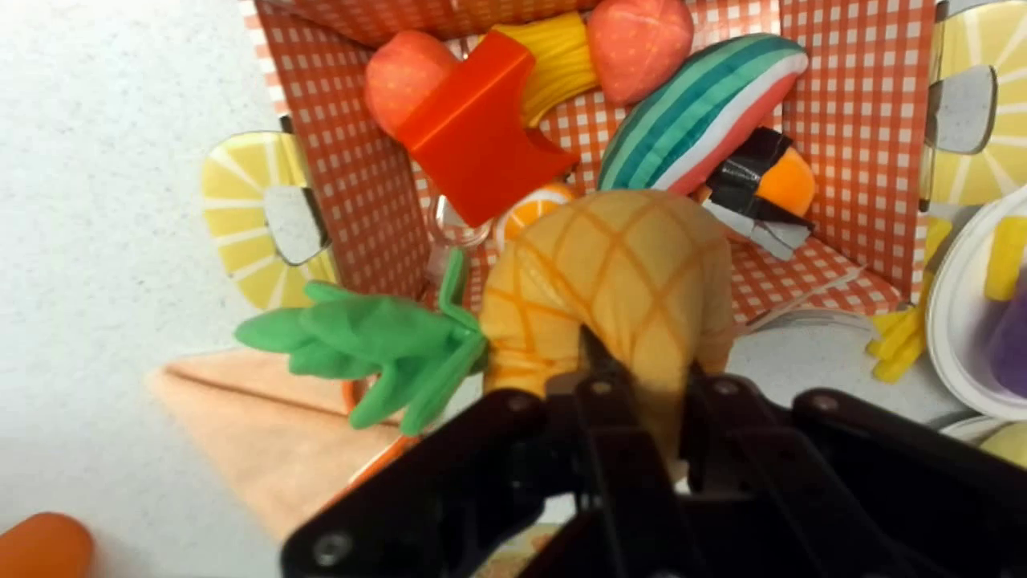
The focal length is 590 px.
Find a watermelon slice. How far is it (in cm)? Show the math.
Position in the image: (706, 113)
Opposite edges: (666, 84), (733, 151)
Size in the image = √((733 - 666)² + (151 - 84)²) = 95 px
Actual size ≈ 4.2 cm
Depth = focal length × actual size / size in the image = 590 × 4.2 / 95 = 26.1 cm
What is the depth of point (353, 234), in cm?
27.1
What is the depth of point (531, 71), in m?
0.28
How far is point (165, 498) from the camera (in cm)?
43.2
